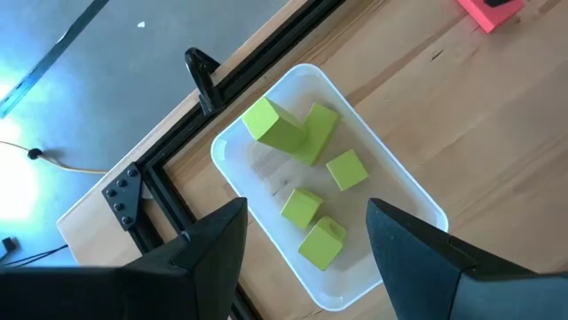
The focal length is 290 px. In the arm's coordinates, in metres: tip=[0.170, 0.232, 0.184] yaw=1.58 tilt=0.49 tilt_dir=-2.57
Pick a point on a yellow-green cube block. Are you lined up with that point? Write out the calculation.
Yellow-green cube block: pixel (322, 244)
Going straight down, the gripper lands at: (348, 191)
Offset right in the picture ≈ -0.018 m
Offset up in the picture ≈ -0.043 m
Picture right, in the arm's axes = (cos(yaw), sin(yaw)) = (cos(1.58), sin(1.58)) = (-0.009, 1.000)
Picture up, in the arm's axes = (-sin(yaw), cos(yaw)) = (-1.000, -0.009)
Move = offset right × picture right + offset up × picture up = -0.018 × (-0.009, 1.000) + (-0.043) × (-1.000, -0.009) = (0.043, -0.018) m
Goal = tip + move = (0.170, 0.232) + (0.043, -0.018) = (0.213, 0.214) m
Distance to move = √(0.043² + (-0.018)²) = 0.047 m
Lined up (within 0.02 m)? 0.047 ≥ 0.02, so no
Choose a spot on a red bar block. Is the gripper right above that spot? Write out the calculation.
Red bar block: pixel (490, 17)
Going straight down, the gripper lands at: (348, 191)
Offset right in the picture ≈ 0.130 m
Offset up in the picture ≈ 0.161 m
Picture right, in the arm's axes = (cos(yaw), sin(yaw)) = (cos(1.58), sin(1.58)) = (-0.009, 1.000)
Picture up, in the arm's axes = (-sin(yaw), cos(yaw)) = (-1.000, -0.009)
Move = offset right × picture right + offset up × picture up = 0.130 × (-0.009, 1.000) + 0.161 × (-1.000, -0.009) = (-0.162, 0.129) m
Goal = tip + move = (0.170, 0.232) + (-0.162, 0.129) = (0.008, 0.361) m
Distance to move = √((-0.162)² + 0.129²) = 0.207 m
Lined up (within 0.02 m)? 0.207 ≥ 0.02, so no
